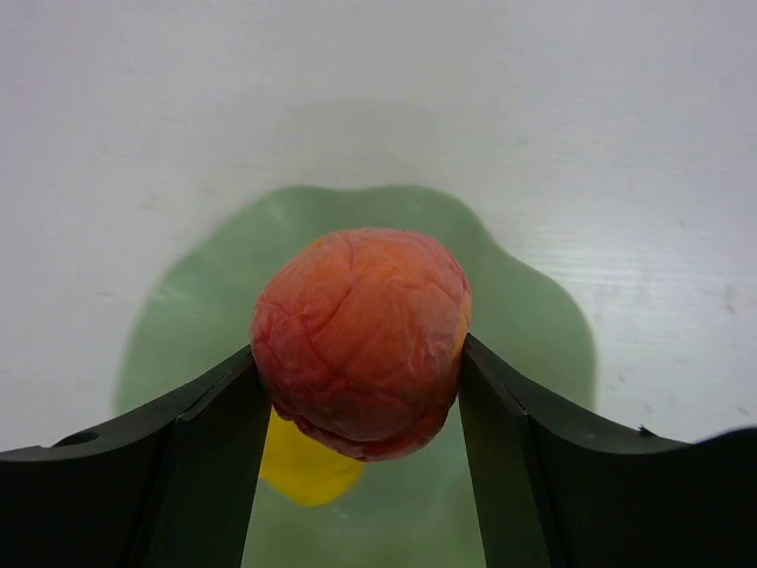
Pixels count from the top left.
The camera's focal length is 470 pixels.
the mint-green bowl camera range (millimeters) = 200
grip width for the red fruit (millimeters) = 55
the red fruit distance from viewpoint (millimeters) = 110
